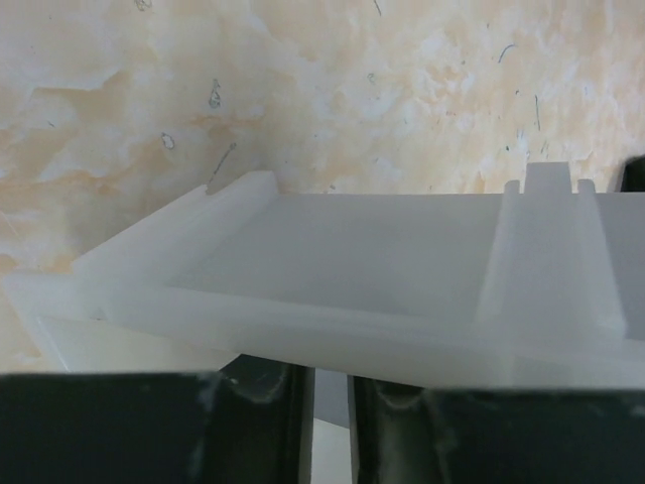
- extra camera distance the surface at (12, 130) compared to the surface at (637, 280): 6 cm
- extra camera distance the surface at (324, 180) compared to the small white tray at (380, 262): 10 cm
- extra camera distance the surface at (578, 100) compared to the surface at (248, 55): 15 cm
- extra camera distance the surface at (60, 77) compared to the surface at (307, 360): 6 cm
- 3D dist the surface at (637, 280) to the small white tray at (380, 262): 5 cm
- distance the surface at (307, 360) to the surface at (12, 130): 12 cm
